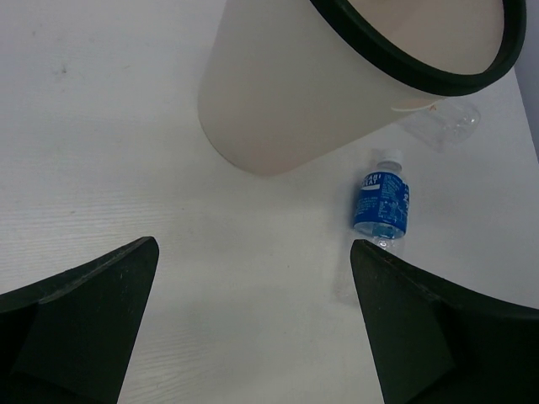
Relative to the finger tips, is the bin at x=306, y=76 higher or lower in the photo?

higher

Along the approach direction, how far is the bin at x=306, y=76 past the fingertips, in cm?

10.7 centimeters

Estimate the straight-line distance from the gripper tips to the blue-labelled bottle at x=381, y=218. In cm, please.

27.7 centimeters

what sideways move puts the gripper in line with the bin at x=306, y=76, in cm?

right: 2.9 centimeters

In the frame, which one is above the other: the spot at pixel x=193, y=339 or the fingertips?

the fingertips

